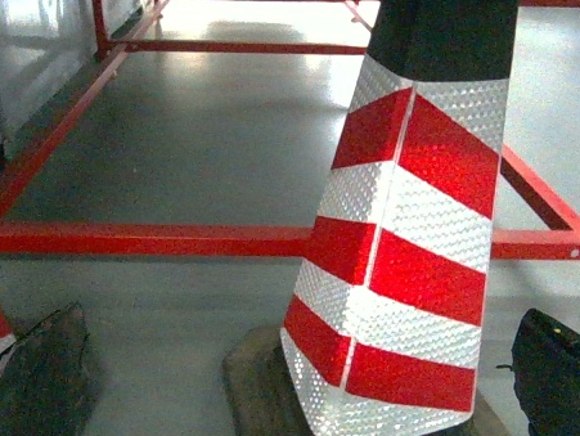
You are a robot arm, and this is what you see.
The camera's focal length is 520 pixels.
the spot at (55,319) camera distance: 0.084 m
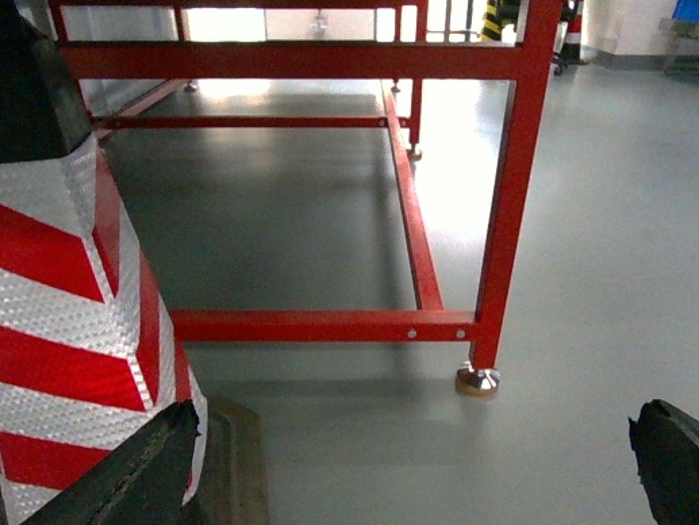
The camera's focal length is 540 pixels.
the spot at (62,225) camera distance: 0.484 m
